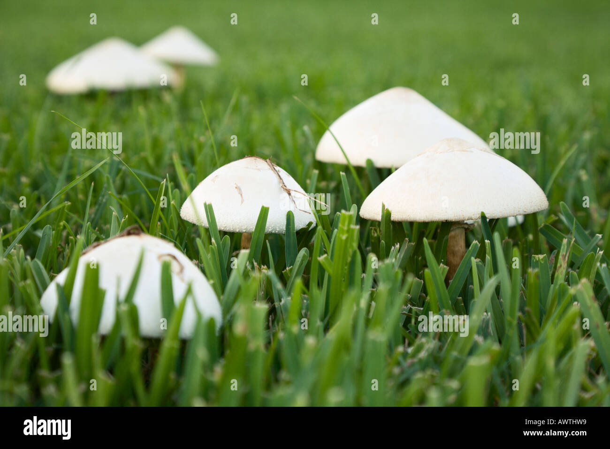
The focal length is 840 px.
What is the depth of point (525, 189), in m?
0.48
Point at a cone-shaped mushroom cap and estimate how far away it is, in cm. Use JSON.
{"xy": [455, 186], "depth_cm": 47.3}
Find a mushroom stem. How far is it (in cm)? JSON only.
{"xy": [455, 248], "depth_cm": 53.3}
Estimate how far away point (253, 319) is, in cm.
39.3
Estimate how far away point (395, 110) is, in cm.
61.0
